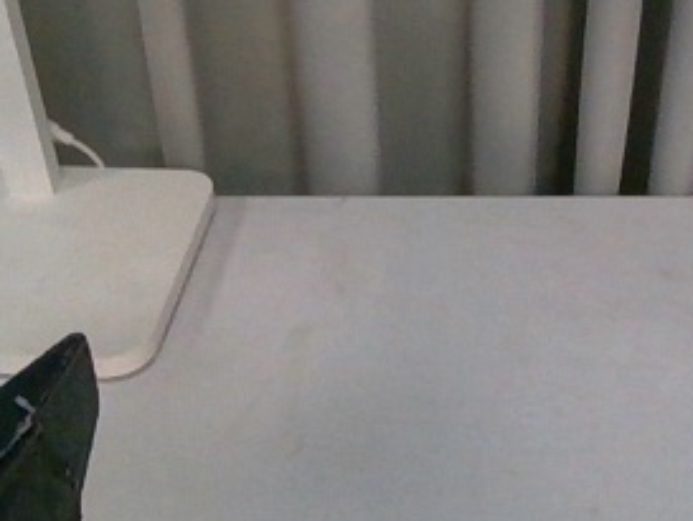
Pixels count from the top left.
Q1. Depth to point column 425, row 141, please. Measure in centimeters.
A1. Its depth is about 64.6 cm.

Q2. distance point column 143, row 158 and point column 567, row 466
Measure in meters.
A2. Close to 0.364 m.

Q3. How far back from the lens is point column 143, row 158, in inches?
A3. It's 26.6 in away.

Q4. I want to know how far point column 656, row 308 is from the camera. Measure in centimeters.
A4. About 51.8 cm from the camera.

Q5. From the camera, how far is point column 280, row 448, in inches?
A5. Approximately 17.8 in.

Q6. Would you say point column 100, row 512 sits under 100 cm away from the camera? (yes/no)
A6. Yes.

